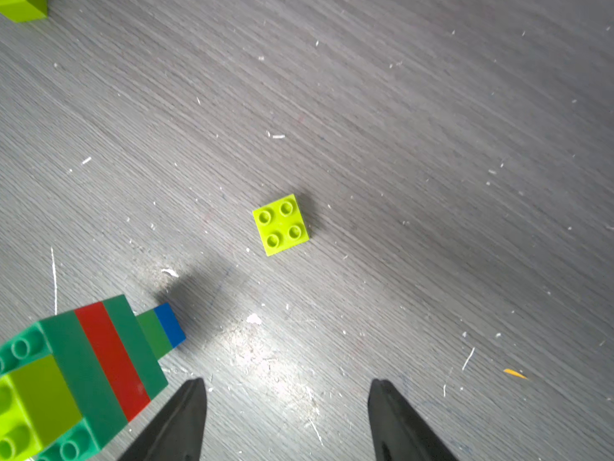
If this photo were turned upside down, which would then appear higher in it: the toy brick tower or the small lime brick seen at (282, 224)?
the toy brick tower
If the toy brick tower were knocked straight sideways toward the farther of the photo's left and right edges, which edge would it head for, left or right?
right
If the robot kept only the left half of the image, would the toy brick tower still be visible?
yes
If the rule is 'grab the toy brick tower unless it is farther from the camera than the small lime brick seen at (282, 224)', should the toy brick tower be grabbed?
yes
